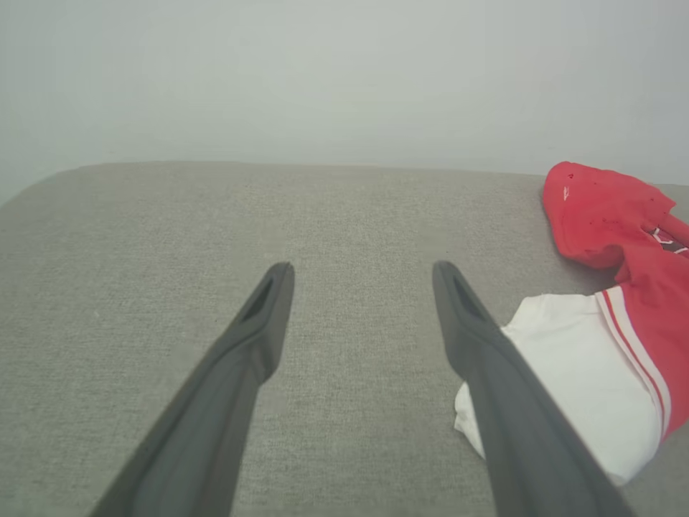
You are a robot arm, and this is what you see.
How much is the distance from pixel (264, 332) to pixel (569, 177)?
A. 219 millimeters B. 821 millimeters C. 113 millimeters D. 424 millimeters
D

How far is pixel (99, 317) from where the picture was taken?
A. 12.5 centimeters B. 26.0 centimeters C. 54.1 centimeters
B

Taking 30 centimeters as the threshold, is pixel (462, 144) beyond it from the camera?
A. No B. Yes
B

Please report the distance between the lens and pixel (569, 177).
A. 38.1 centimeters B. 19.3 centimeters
A

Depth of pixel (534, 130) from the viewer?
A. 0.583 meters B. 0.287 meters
A

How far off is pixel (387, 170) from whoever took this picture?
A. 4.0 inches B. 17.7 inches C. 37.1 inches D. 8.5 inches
B

